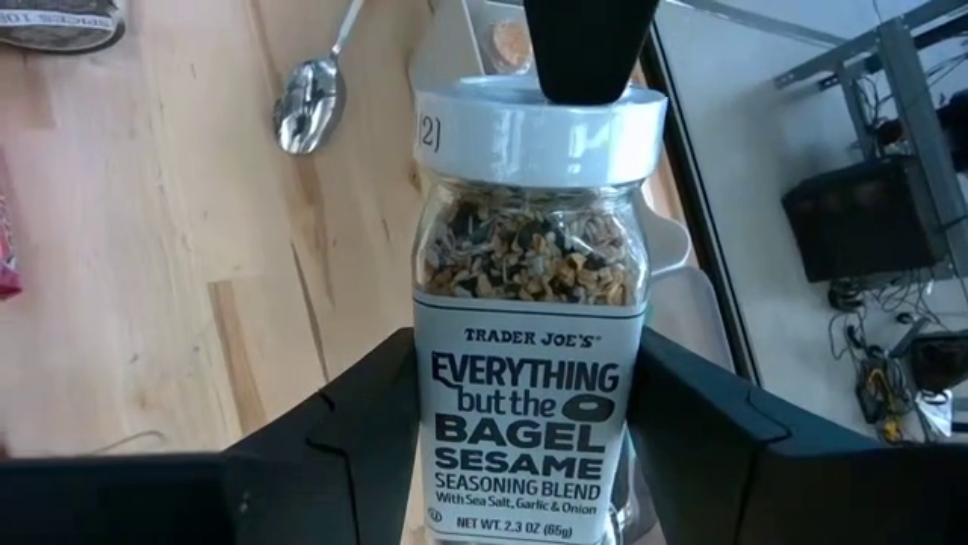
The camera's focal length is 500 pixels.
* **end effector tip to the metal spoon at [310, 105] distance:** 9 inches
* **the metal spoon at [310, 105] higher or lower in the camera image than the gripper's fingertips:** higher
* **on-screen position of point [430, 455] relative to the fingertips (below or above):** below
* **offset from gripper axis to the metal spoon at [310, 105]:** left: 4 inches, up: 2 inches
